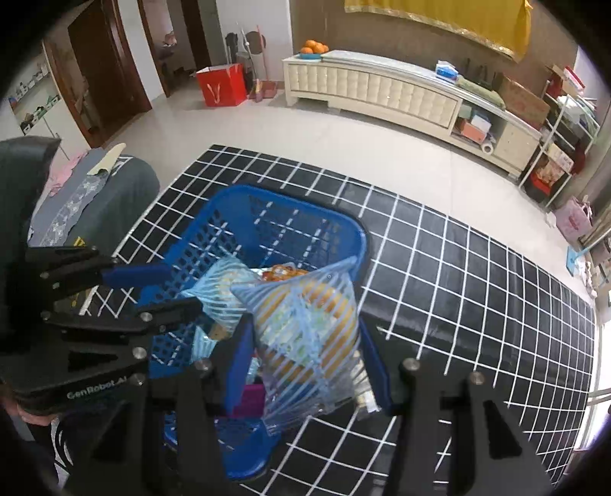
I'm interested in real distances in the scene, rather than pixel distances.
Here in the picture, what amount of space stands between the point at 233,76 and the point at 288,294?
1948mm

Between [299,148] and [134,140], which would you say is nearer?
[299,148]

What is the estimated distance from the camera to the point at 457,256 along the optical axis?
1.115 feet

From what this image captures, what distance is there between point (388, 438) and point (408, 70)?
158.5cm

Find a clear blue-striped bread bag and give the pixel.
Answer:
(306, 324)

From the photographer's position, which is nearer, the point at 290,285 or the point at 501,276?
the point at 290,285

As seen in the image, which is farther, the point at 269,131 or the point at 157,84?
the point at 157,84

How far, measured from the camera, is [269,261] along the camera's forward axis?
1.156 ft

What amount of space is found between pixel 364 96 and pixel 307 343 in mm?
1575

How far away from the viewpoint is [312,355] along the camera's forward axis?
0.100m

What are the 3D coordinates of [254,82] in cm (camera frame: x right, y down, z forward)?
(-43.8, -149.6, 153.4)

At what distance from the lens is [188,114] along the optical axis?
63.57 inches

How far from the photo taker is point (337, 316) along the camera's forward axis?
10.5 cm

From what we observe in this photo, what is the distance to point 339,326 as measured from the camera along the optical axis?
0.338 ft

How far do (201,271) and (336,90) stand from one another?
1.518 metres

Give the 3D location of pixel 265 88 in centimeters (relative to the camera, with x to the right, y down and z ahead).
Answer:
(-34.9, -146.8, 159.9)

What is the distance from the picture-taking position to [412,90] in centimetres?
100.4

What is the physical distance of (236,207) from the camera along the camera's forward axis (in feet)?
0.870
